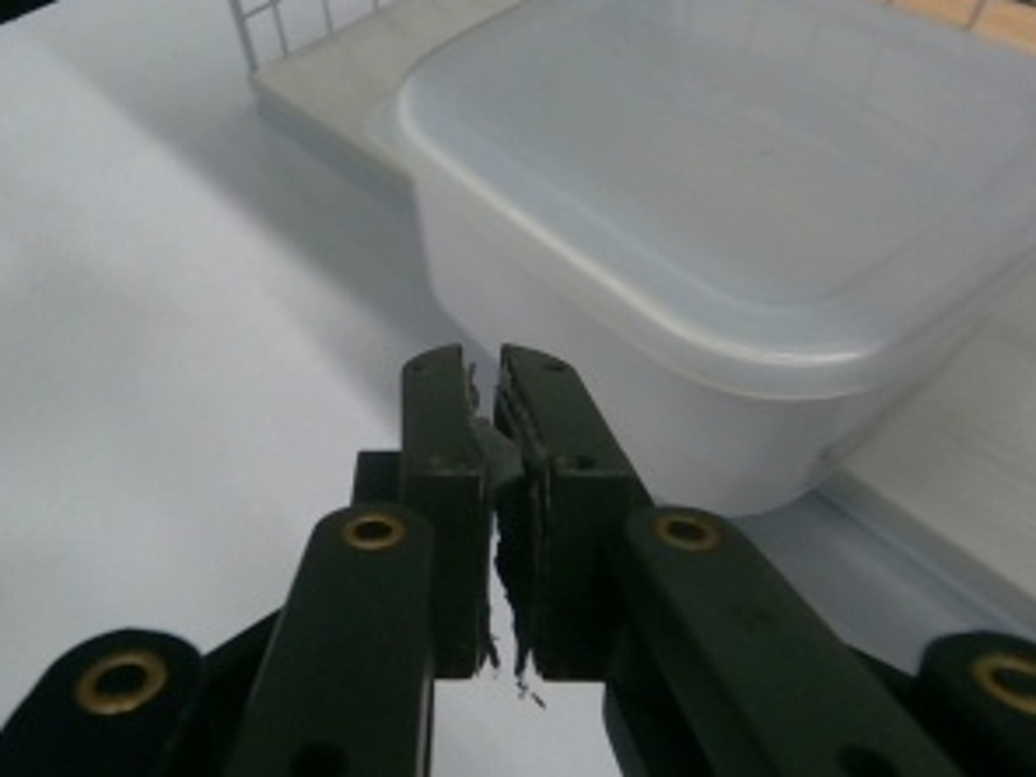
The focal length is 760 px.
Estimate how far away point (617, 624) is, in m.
0.075
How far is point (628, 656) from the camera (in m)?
0.072
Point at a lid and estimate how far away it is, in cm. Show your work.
Position in the image: (771, 162)
Edge pixels: (429, 59), (1007, 272)
Size in pixels = sqrt((1007 - 429)^2 + (272 - 59)^2) = 616 px
Physical size: about 12.6 cm
Distance from the camera = focal length * physical size / size in pixels = 760 * 12.6 / 616 = 15.5 cm
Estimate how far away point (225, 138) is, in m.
0.310
